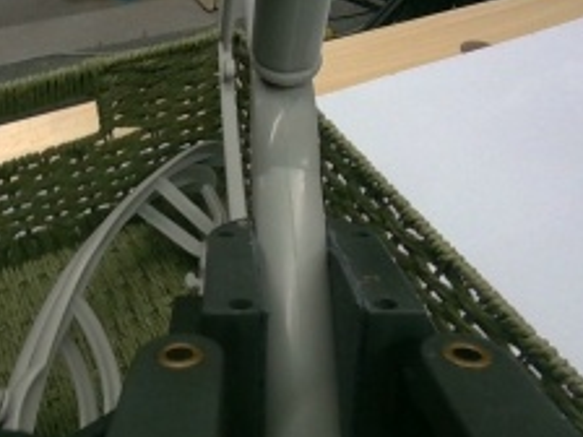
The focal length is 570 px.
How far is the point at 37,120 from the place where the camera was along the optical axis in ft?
1.453

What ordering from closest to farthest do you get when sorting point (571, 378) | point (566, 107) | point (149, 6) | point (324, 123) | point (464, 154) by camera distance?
point (571, 378), point (324, 123), point (464, 154), point (566, 107), point (149, 6)

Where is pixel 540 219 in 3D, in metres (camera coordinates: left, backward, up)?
(-0.185, -0.441, -0.001)

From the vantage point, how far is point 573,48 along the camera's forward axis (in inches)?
24.19

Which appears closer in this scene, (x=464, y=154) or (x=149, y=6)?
(x=464, y=154)

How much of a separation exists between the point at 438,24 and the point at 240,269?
0.627 m

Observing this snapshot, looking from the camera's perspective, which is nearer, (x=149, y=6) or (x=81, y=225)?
(x=81, y=225)

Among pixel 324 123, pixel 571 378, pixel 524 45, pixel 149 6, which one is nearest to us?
pixel 571 378

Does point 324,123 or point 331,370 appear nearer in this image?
point 331,370

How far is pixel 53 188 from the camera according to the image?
0.333 m

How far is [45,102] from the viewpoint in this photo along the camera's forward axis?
0.293m

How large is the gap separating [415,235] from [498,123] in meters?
0.299

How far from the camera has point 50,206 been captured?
341mm

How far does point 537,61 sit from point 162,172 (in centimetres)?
43.2

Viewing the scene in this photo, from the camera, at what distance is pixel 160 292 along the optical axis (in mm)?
340

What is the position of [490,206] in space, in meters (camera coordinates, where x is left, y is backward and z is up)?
(-0.149, -0.442, 0.009)

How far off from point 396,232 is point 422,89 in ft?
0.986

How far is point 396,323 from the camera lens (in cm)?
7.9

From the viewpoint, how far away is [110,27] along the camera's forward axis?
5.449 ft

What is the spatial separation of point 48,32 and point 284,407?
177.4 cm

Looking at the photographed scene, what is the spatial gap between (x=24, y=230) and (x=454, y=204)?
1.000 ft

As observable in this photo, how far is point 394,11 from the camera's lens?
62.28 inches

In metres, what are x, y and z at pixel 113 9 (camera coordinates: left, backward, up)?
(0.560, -1.730, 0.656)
